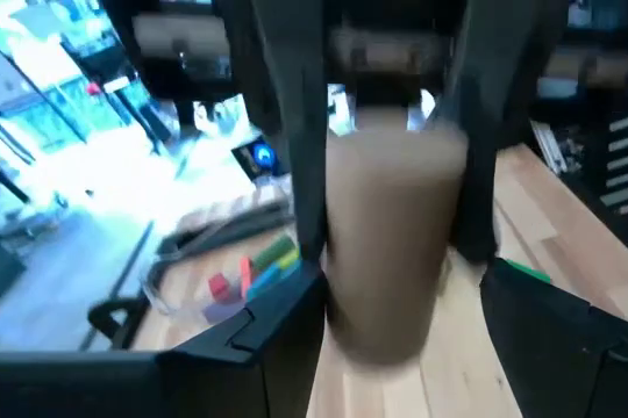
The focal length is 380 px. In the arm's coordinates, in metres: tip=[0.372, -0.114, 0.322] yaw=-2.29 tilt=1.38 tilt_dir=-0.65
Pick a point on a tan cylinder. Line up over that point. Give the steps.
Tan cylinder: pixel (393, 167)
Spot straight below the gripper: (402, 278)
Gap right in the picture ≈ 0.008 m, ignoring height (the point only appears left of the landing spot because of the viewpoint)
Gap up in the picture ≈ -0.014 m, ignoring height (the point only appears above the landing spot because of the viewpoint)
Picture right, in the arm's axes = (cos(yaw), sin(yaw)) = (cos(-2.29), sin(-2.29)) = (-0.659, -0.752)
Picture up, in the arm's axes = (-sin(yaw), cos(yaw)) = (0.752, -0.659)
Move = gap right · picture right + gap up · picture up = 0.008 · (-0.659, -0.752) + (-0.014) · (0.752, -0.659) = (-0.016, 0.003) m
Goal = tip + move = (0.372, -0.114) + (-0.016, 0.003) = (0.356, -0.111) m
Distance to move = √((-0.016)² + 0.003²) = 0.016 m
Lined up before moving (within 0.02 m)? 0.016 < 0.02, so yes
